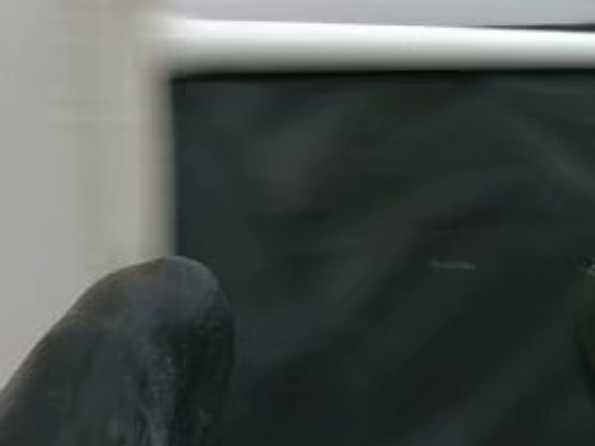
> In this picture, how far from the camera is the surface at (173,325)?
~0.082 metres
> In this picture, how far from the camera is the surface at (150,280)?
~0.088 metres
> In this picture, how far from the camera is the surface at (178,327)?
~0.083 metres
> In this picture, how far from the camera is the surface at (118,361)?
~0.071 metres
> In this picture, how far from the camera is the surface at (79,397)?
~0.066 metres
